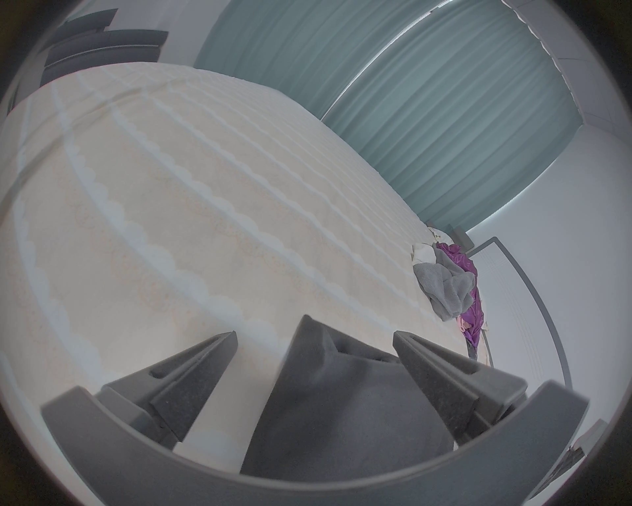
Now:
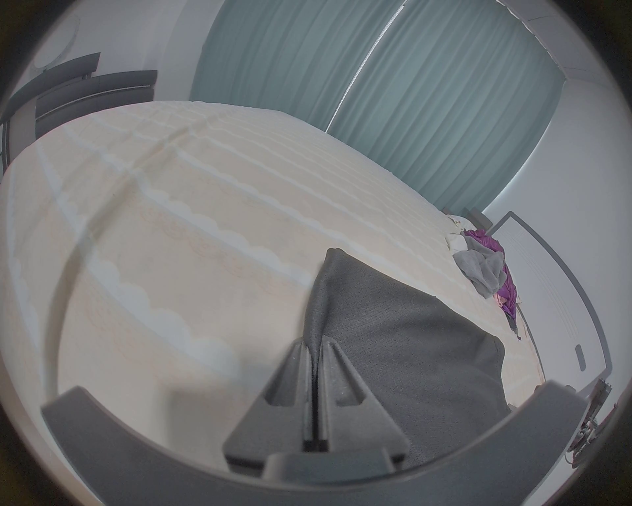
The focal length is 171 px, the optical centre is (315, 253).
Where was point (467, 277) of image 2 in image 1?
[426, 294]
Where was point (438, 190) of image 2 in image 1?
[426, 201]
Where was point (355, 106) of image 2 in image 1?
[356, 100]
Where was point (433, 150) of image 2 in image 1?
[428, 159]
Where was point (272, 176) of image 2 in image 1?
[191, 137]
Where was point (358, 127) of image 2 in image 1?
[355, 122]
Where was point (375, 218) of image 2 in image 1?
[309, 200]
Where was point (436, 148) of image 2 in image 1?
[431, 159]
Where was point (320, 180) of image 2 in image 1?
[255, 150]
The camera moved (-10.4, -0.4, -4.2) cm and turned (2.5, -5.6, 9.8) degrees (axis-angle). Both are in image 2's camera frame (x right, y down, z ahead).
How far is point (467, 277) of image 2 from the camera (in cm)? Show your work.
In image 1: (426, 294)
Lens distortion: too large to triangulate
Depth by eye ≈ 36.0 cm
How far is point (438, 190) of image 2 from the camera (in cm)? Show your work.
In image 1: (426, 201)
Lens distortion: too large to triangulate
Depth by eye ≈ 132.3 cm
